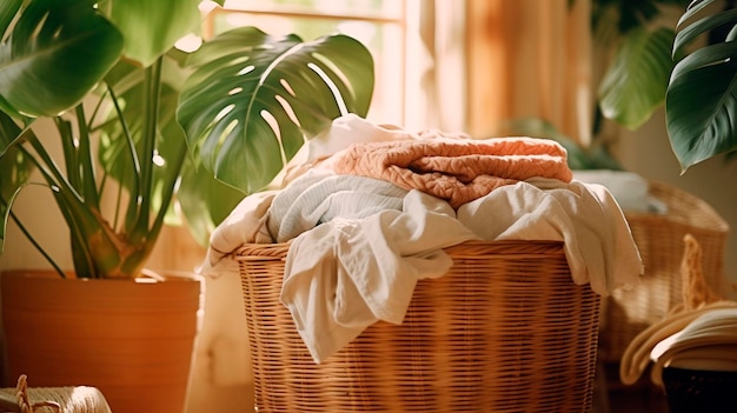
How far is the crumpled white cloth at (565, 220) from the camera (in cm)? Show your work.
Endpoints: (470, 203), (637, 282)
True size: about 20.6 cm
Size in the image = sqrt((637 - 470)^2 + (282 - 203)^2) = 185 px
Focal length: about 1600 px
Distance = focal length * true size / size in the image = 1600 * 20.6 / 185 = 178.2 cm
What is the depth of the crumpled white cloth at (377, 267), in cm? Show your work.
Endpoints: (293, 321), (472, 232)
True size: about 21.5 cm
Size in the image = sqrt((472 - 293)^2 + (321 - 232)^2) = 200 px
Distance = focal length * true size / size in the image = 1600 * 21.5 / 200 = 172.0 cm
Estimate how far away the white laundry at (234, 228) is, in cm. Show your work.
Endpoints: (273, 190), (202, 274)
True size: about 13.2 cm
Size in the image = sqrt((273 - 202)^2 + (274 - 190)^2) = 110 px
Distance = focal length * true size / size in the image = 1600 * 13.2 / 110 = 192.0 cm
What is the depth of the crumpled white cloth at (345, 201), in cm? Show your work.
Endpoints: (267, 229), (408, 191)
True size: about 17.0 cm
Size in the image = sqrt((408 - 267)^2 + (229 - 191)^2) = 146 px
Distance = focal length * true size / size in the image = 1600 * 17.0 / 146 = 186.3 cm
